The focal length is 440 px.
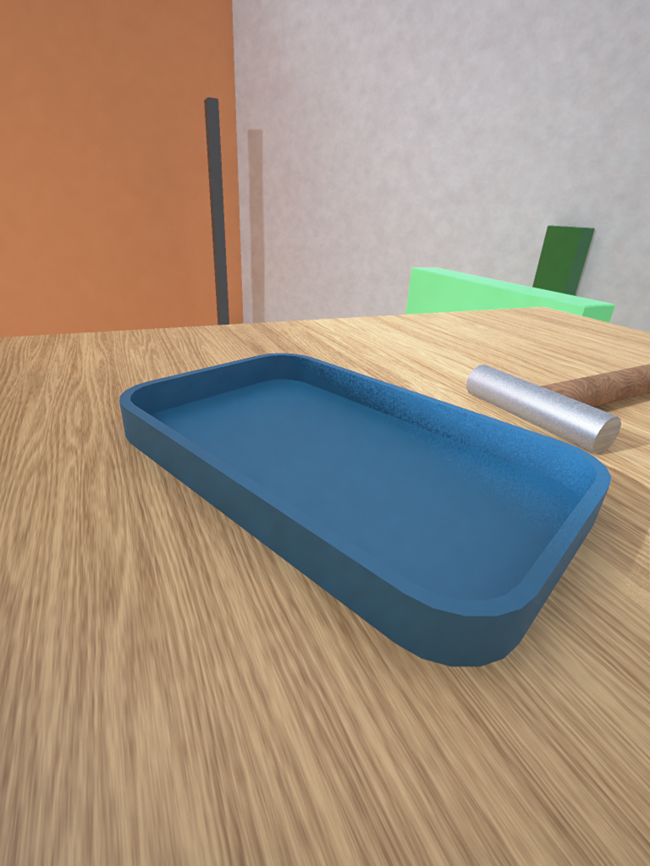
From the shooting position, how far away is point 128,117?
98.77 inches

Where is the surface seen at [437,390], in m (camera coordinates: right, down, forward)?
(0.096, -0.037, 0.379)

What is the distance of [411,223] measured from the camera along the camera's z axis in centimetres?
291.7

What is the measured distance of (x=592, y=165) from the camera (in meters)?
2.37

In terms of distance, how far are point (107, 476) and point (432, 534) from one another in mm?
171

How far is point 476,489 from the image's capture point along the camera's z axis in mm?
238

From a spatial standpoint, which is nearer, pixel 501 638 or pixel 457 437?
pixel 501 638

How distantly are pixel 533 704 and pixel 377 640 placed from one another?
0.168ft

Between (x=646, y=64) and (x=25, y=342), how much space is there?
3.03m

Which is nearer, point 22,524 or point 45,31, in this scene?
point 22,524

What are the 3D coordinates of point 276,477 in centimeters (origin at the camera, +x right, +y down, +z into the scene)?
(-2.6, 2.4, 23.9)

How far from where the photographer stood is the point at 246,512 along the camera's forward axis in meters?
0.20

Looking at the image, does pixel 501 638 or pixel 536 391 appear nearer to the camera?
pixel 501 638

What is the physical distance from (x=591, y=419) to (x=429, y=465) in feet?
0.37

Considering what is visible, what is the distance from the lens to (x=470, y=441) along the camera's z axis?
0.922 ft

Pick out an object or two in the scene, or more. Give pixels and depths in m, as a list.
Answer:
- hammer (561, 408): 0.296 m

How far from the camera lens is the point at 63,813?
0.11 m

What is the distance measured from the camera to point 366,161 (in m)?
2.91
